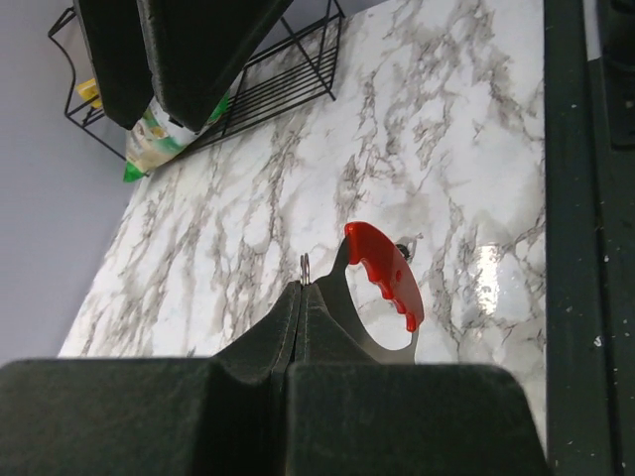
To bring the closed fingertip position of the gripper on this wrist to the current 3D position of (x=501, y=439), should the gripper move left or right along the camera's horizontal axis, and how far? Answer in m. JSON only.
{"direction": "right", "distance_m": 0.021}

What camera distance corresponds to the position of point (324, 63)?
60.5cm

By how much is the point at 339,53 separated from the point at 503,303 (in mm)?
463

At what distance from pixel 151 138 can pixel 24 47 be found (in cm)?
24.2

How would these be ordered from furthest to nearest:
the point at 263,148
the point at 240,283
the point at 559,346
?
the point at 263,148 > the point at 240,283 > the point at 559,346

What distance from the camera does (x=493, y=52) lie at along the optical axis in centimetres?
43.6

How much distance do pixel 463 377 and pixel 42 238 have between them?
0.77 meters

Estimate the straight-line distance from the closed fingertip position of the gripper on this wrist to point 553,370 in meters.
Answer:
0.23

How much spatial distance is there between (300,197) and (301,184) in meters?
0.02

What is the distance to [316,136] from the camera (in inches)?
21.16

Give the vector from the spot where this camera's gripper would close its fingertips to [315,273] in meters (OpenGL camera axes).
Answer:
(0.001, -0.015, -0.281)

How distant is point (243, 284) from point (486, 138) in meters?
0.32

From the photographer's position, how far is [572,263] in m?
0.30

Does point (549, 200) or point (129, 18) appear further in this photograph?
point (549, 200)

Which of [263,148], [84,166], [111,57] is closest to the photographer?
[111,57]

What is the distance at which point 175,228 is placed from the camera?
623 mm

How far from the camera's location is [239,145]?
0.63 metres

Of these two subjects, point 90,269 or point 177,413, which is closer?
point 177,413

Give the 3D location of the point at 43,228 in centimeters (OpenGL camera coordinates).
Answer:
(-46.1, 2.4, -63.9)

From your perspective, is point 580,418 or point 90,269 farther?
point 90,269

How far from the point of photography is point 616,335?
0.27 metres

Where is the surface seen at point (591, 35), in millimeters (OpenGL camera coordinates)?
(270, 206, -382)

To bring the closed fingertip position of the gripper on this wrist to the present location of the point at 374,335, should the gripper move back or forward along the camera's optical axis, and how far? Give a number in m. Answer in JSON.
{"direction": "forward", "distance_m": 0.210}

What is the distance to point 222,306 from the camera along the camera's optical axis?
19.04 inches

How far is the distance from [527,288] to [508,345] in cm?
4.9

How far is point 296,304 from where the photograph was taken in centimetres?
11.9

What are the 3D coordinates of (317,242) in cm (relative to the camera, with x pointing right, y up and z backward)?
(-0.4, 0.0, -44.8)
